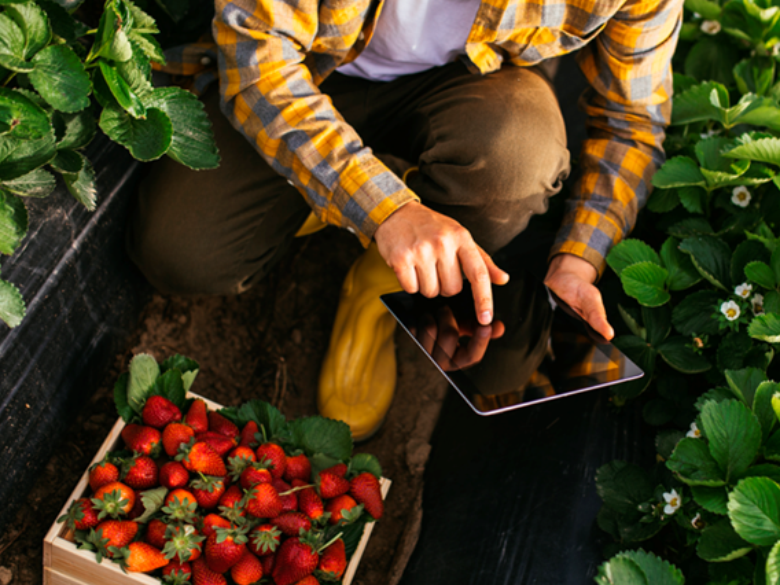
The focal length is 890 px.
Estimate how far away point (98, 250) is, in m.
0.993
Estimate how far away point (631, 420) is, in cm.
102.1
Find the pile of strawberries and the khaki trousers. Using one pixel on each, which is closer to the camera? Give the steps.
Pile of strawberries: pixel (225, 515), depth ≈ 89.1 cm
Khaki trousers: pixel (403, 125), depth ≈ 112.8 cm
Comparison: 89.1 < 112.8
Closer: pile of strawberries
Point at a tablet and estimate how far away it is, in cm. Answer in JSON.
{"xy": [510, 346], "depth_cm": 95.2}
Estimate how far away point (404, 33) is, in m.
0.996
